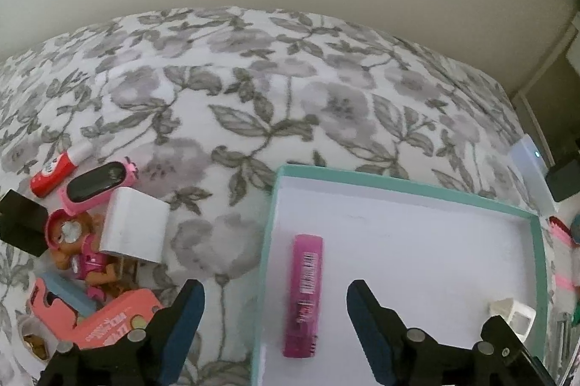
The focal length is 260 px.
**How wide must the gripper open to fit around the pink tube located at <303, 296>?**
0.8 in.

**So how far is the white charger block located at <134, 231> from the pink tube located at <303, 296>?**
4.5 in.

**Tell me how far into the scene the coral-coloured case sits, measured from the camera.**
5.1 in.

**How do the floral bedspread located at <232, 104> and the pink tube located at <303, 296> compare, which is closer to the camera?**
The pink tube.

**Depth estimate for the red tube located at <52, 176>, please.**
6.8 in.

